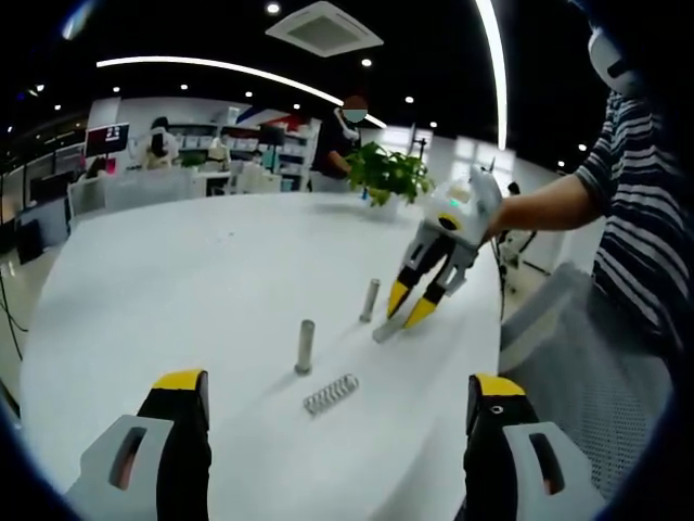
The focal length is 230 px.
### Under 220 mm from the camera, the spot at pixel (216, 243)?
Nope.

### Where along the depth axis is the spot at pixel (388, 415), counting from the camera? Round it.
Approx. 17 cm.

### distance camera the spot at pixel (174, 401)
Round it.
Approx. 6 cm.

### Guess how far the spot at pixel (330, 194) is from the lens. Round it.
Approx. 148 cm.

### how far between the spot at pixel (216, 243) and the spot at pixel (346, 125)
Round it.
Approx. 128 cm.

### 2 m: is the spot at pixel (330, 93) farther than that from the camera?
Yep.

